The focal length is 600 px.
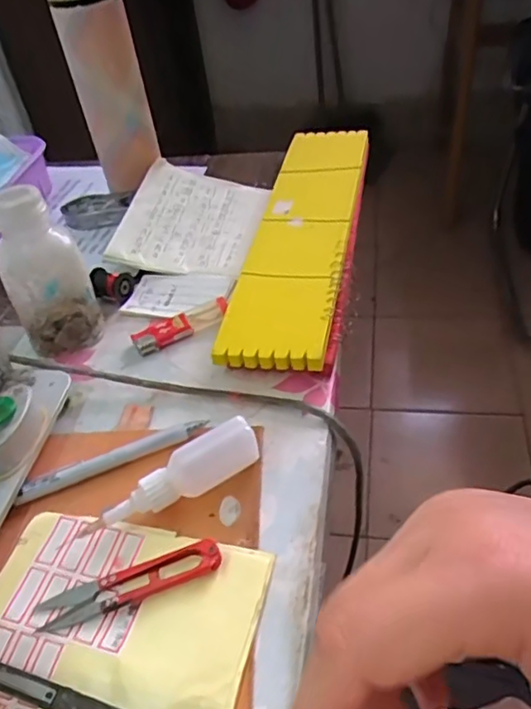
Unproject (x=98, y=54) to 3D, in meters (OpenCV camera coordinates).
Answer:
(-0.150, -0.268, 0.538)

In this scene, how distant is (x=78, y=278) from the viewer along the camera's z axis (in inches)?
17.96

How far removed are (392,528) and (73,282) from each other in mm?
855

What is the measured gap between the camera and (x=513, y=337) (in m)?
1.365

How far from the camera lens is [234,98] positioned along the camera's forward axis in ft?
6.013

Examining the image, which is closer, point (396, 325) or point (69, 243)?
point (69, 243)

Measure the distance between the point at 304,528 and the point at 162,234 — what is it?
33.1cm

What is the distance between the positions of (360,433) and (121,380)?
0.869m

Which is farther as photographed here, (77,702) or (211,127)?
(211,127)

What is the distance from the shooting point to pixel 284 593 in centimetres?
31.9

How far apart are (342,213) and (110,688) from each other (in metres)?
0.401

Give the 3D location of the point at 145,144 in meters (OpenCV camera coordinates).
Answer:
(-0.120, -0.210, 0.601)

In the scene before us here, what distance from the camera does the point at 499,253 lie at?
4.697ft

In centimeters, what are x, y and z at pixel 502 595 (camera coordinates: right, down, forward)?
(5.7, 5.8, 14.2)

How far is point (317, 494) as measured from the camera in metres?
0.361

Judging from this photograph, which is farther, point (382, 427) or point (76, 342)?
point (382, 427)

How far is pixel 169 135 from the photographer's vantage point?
5.958 feet

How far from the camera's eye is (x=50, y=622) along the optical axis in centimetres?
31.3

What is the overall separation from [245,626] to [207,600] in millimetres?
25

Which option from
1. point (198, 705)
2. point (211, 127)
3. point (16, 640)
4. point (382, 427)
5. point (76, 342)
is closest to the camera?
point (198, 705)

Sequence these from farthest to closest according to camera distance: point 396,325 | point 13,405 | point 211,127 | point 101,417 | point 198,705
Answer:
point 211,127 → point 396,325 → point 101,417 → point 13,405 → point 198,705

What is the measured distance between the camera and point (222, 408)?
0.420 m

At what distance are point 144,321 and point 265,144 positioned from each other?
5.243 feet
